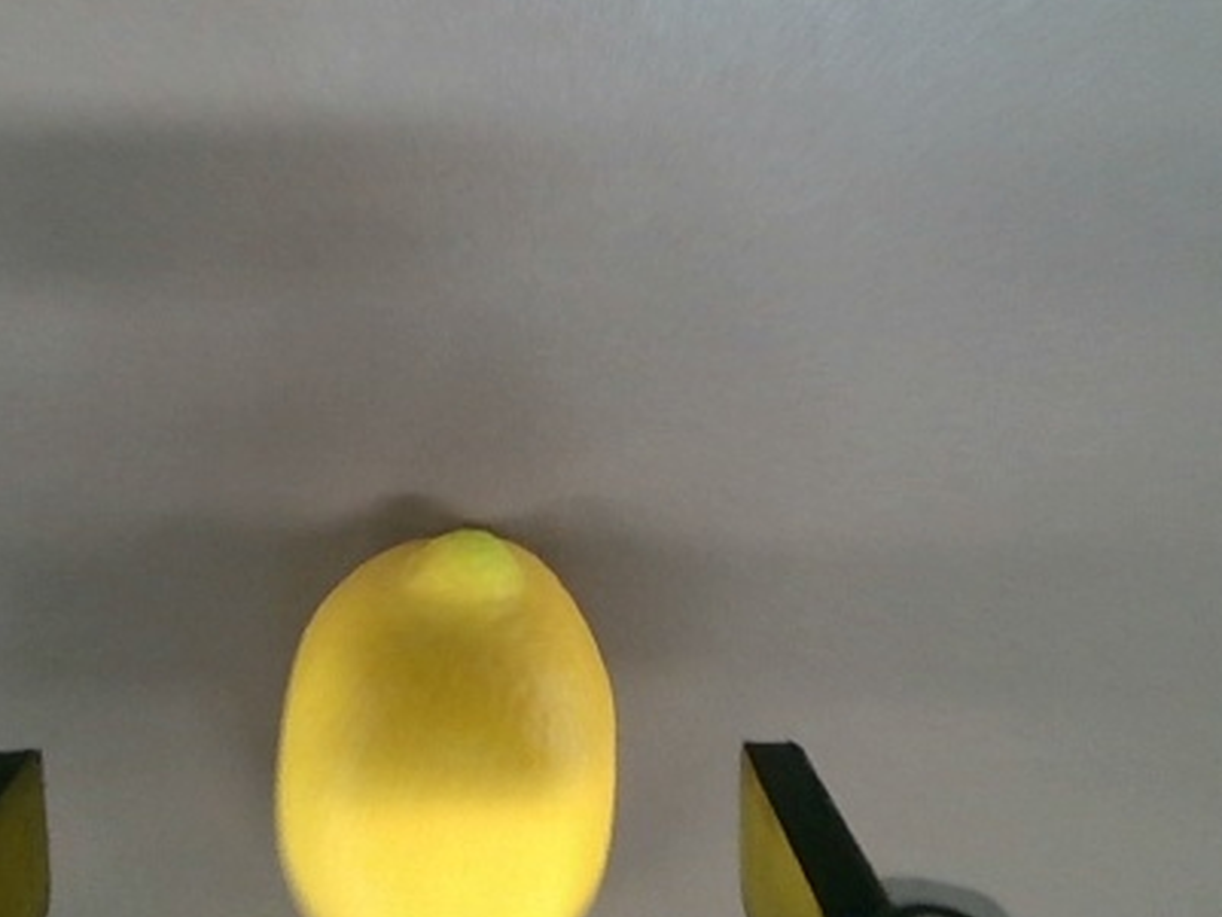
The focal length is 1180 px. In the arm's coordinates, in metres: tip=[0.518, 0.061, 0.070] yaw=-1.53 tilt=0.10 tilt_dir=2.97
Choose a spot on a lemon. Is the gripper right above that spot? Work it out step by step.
Lemon: pixel (449, 808)
Spot straight below the gripper: (407, 659)
Offset right in the picture: about 0.007 m
Offset up in the picture: about -0.021 m
Picture right, in the arm's axes = (cos(yaw), sin(yaw)) = (cos(-1.53), sin(-1.53)) = (0.041, -0.999)
Picture up, in the arm's axes = (-sin(yaw), cos(yaw)) = (0.999, 0.041)
Move = offset right * picture right + offset up * picture up = 0.007 * (0.041, -0.999) + (-0.021) * (0.999, 0.041) = (-0.021, -0.008) m
Goal = tip + move = (0.518, 0.061) + (-0.021, -0.008) = (0.497, 0.053) m
Distance to move = sqrt((-0.021)^2 + (-0.008)^2) = 0.022 m
Lined up (within 0.02 m)? 0.022 >= 0.02, so no
